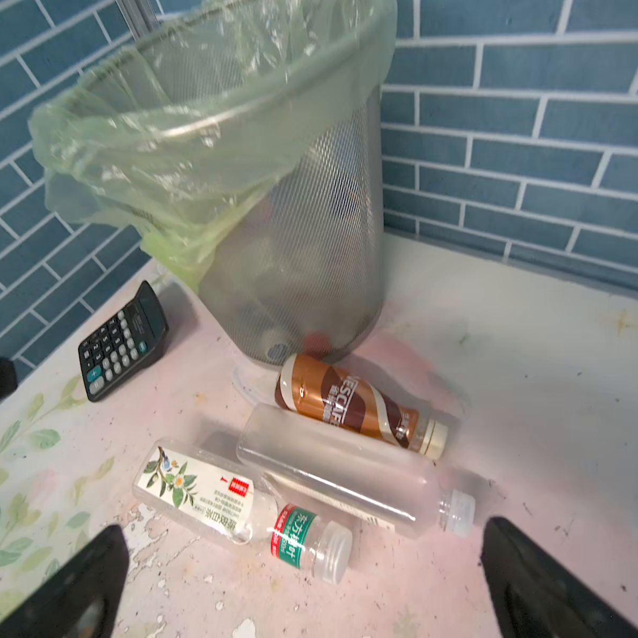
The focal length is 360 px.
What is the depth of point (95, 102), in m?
0.311
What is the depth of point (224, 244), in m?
0.269
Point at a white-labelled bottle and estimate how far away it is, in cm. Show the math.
Position in the image: (361, 475)
Edge pixels: (242, 432), (473, 518)
Size in pixels = √((473 - 242)² + (518 - 432)²) = 246 px
True size ≈ 20.2 cm
Distance from the camera = focal length × true size / size in pixels = 360 × 20.2 / 246 = 29.6 cm
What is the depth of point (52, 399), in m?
0.516
